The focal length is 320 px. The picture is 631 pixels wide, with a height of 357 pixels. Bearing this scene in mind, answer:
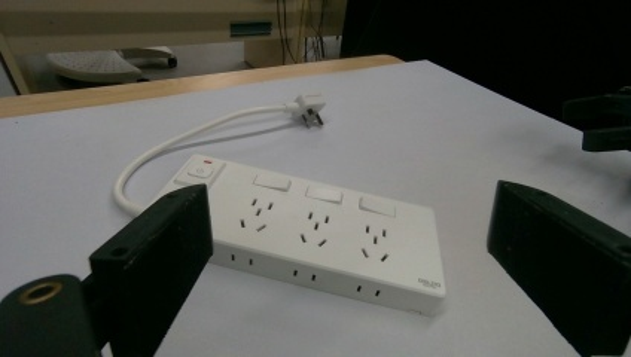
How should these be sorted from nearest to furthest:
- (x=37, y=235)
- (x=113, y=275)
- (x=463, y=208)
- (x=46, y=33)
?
(x=113, y=275)
(x=37, y=235)
(x=463, y=208)
(x=46, y=33)

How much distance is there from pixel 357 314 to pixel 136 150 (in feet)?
0.832

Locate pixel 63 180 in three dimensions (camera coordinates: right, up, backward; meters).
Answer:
(-0.212, -0.002, -0.269)

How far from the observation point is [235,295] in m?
0.211

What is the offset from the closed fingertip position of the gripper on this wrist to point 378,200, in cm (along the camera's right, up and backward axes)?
(4.3, -1.0, -15.7)

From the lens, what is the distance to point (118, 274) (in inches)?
2.40

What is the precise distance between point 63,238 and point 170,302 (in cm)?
20.7

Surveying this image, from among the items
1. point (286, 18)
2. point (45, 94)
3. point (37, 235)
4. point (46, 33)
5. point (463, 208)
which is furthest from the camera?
point (286, 18)

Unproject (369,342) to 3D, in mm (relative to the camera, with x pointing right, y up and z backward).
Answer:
(33, -102, -199)

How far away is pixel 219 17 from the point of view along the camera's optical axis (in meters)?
1.348

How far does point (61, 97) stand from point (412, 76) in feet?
1.769

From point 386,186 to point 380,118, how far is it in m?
0.149

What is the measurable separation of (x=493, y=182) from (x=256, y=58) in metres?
1.830

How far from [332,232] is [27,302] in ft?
0.622

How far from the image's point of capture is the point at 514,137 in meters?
0.454

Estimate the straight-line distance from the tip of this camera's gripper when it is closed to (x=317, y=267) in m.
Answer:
0.110

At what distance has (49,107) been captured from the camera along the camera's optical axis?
1.242ft

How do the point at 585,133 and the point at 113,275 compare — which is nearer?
the point at 113,275

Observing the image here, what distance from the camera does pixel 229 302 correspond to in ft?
0.678

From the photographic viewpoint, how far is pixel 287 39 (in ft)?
5.167

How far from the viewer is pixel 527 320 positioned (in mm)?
227

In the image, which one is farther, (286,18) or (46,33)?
(286,18)

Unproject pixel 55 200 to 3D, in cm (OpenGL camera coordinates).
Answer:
(-20.4, -1.7, -25.1)

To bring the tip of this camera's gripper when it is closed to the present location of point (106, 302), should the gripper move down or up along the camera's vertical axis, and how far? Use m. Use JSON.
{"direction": "down", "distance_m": 0.017}

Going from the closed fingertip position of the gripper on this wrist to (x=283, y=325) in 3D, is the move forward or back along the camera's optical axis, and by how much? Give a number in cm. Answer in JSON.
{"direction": "forward", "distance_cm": 8.7}

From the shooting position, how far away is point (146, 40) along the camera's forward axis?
1258 millimetres
